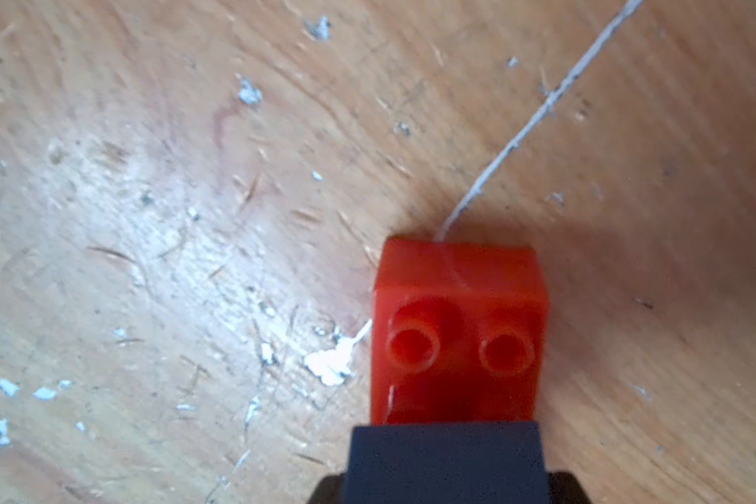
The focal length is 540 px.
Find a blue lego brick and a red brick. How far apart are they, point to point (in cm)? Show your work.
Blue lego brick: pixel (448, 502), depth ≈ 7.4 cm
Red brick: pixel (461, 336), depth ≈ 9.3 cm
Gap in the image plane ≈ 1.7 cm
Depth gap = 9.3 - 7.4 = 1.9 cm
Distance = sqrt(gap in the image plane^2 + depth gap^2) = sqrt(1.7^2 + 1.9^2) = 2.5 cm
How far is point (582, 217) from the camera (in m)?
0.110
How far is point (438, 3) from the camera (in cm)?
9.7
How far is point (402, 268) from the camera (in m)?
0.099
